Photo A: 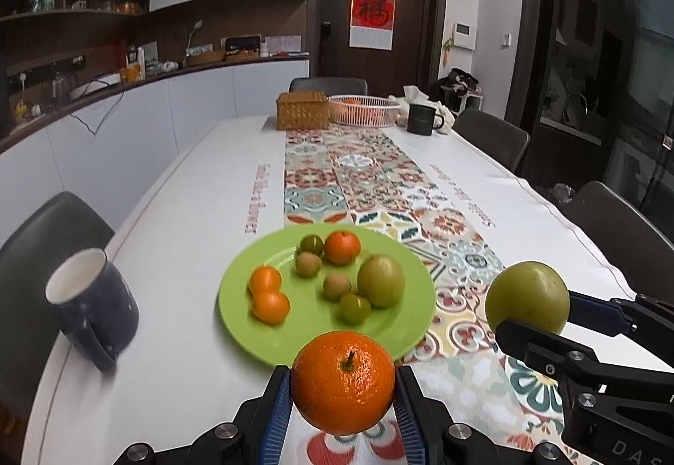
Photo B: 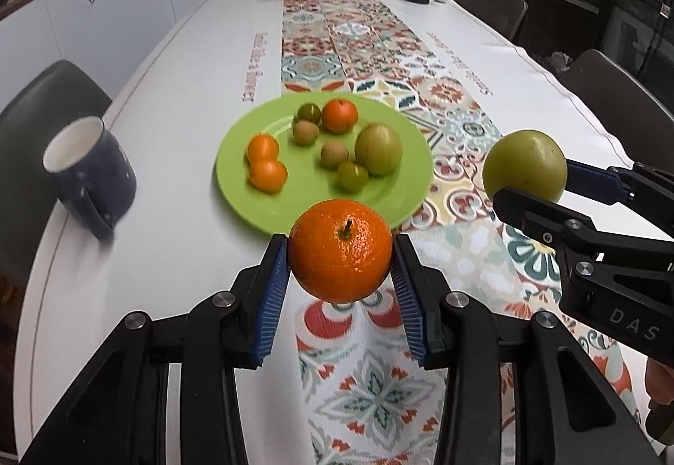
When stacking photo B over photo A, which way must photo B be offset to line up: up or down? Down.
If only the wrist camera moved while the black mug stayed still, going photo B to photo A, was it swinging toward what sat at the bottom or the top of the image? The top.
